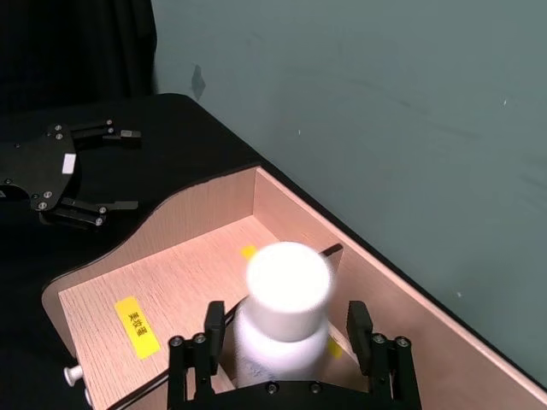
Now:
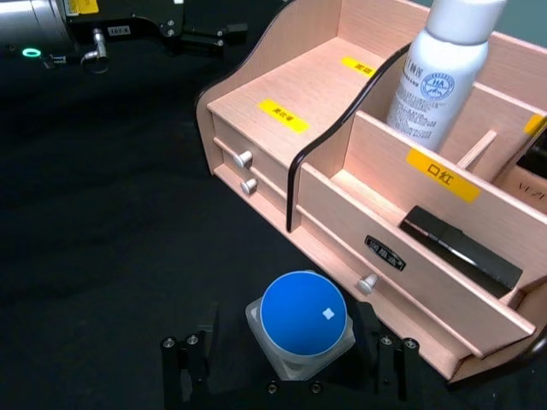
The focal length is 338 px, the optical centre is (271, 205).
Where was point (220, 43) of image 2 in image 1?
[99, 221]
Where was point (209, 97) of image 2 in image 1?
[64, 284]
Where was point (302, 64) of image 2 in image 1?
[196, 248]
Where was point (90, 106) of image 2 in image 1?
out of view
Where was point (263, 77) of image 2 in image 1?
[144, 261]
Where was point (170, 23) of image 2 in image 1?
[46, 195]
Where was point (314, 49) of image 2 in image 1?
[220, 228]
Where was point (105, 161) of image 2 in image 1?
out of view
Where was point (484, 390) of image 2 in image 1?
out of view
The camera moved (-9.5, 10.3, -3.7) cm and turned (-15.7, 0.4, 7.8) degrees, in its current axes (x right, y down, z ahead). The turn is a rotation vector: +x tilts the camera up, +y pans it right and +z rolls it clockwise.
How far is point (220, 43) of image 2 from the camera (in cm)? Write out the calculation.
Match in image 1: (99, 221)
Lens distortion: small
Without the rotation = (99, 221) rotated by (15.7, -0.4, -7.8) degrees = (91, 151)
Parallax in x = 91 - 220 = -129 px
Pixels from centre = 91 - 271 = -180 px
Depth = (focal length · move right - pixels from centre · move ahead) / parallax = (338 · (-9.5) - (-180) · (-3.7)) / (-129) = (-3211 - 666) / (-129) = -3877 / (-129) = 30.1 cm
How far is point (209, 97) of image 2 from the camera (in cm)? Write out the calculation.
Match in image 1: (64, 284)
Lens distortion: small
Without the rotation = (64, 284) rotated by (15.7, -0.4, -7.8) degrees = (74, 217)
Parallax in x = 74 - 209 = -135 px
Pixels from centre = 74 - 271 = -197 px
Depth = (focal length · move right - pixels from centre · move ahead) / parallax = (338 · (-9.5) - (-197) · (-3.7)) / (-135) = (-3211 - 728.9) / (-135) = -3939.9 / (-135) = 29.2 cm
